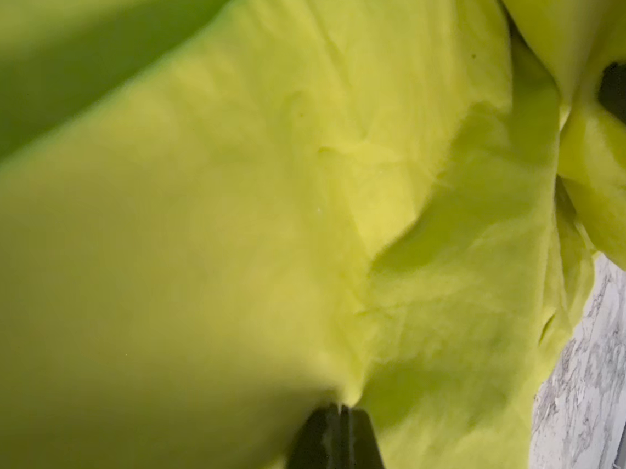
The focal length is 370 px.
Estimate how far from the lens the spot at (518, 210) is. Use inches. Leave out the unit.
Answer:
5.3
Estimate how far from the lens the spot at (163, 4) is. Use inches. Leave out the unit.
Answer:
2.5
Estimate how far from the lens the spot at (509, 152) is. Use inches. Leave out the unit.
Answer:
5.7
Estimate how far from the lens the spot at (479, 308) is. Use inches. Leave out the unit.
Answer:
5.0
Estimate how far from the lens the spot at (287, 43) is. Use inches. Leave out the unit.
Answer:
3.0
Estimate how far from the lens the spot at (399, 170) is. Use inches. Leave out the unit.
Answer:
4.5
